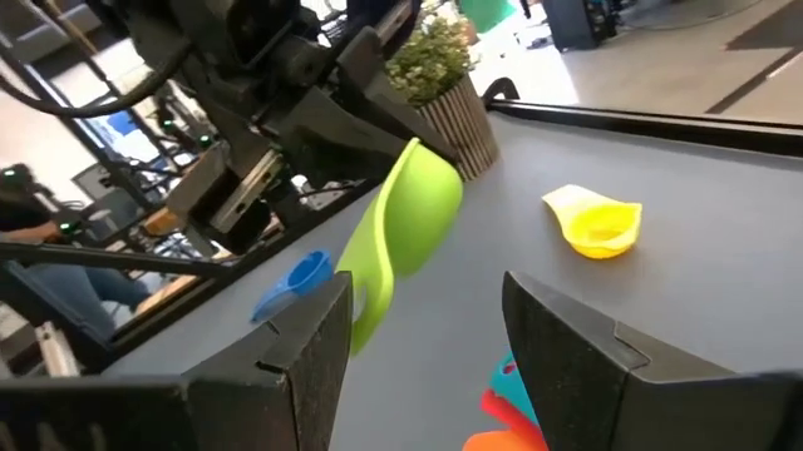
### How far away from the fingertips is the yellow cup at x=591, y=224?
Around 10.6 in, I'd say.

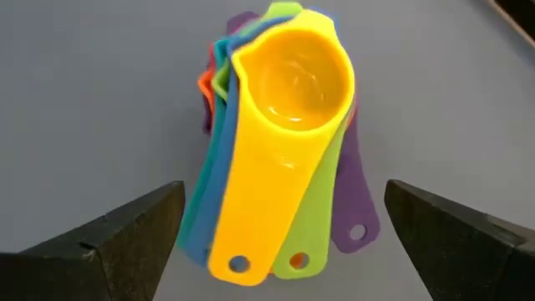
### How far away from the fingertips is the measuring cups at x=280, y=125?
Around 1.3 in, I'd say.

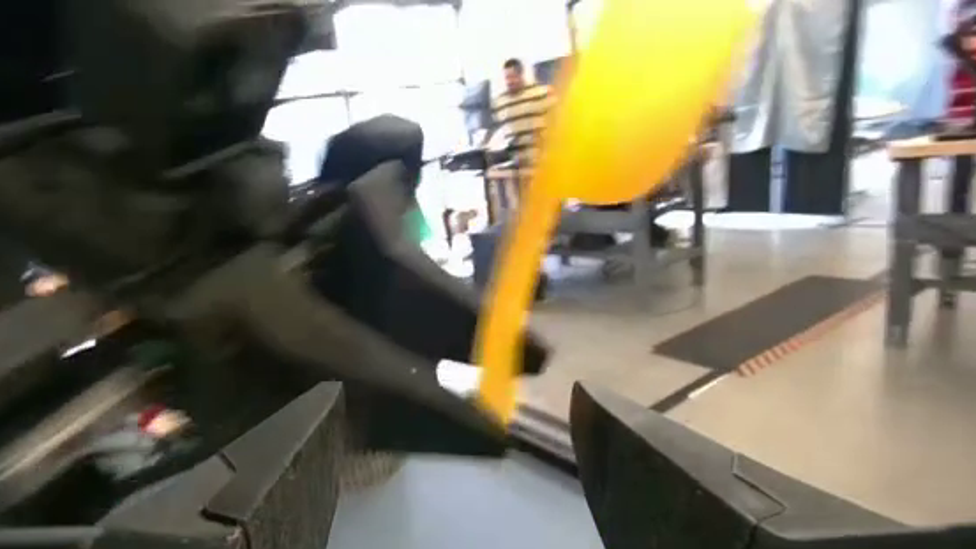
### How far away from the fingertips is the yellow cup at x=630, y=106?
Around 2.3 in, I'd say.

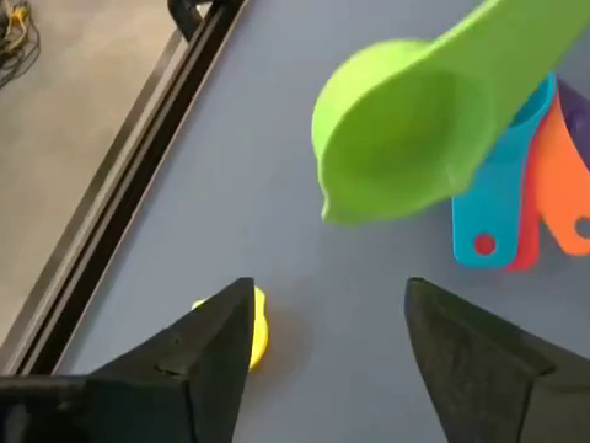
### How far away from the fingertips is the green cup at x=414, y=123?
Around 2.7 in, I'd say.

